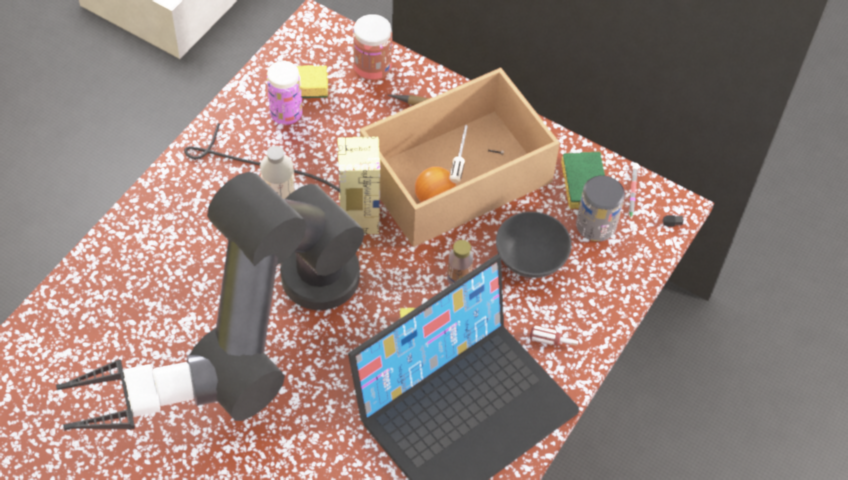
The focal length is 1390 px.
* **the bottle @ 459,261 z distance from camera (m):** 2.4
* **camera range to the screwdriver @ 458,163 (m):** 2.5
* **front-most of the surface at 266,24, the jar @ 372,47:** jar @ 372,47
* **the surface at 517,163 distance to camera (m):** 2.5
